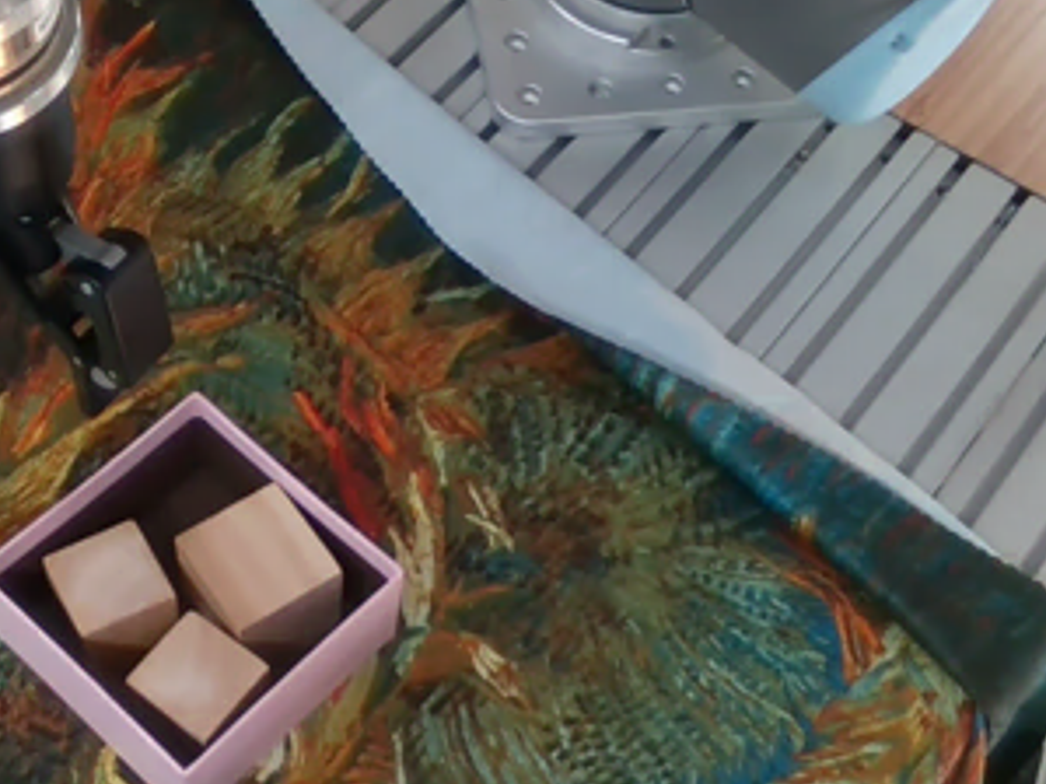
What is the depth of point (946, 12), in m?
0.840
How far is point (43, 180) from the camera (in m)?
0.529
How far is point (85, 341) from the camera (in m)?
0.581
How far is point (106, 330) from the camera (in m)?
0.553
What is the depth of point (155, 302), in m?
0.564
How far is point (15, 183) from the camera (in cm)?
52.0
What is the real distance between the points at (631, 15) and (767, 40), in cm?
11.7
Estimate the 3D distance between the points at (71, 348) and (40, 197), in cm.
6.6
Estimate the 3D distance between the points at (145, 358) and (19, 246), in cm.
6.0
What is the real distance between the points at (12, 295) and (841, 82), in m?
0.518
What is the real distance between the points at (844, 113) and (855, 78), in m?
0.028
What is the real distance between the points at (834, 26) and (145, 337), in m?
0.478
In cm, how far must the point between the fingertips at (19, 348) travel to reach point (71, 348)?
7.0
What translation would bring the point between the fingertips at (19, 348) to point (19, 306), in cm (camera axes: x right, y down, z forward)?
1.3, -0.9, -7.2
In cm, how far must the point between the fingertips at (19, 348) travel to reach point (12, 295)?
7.7
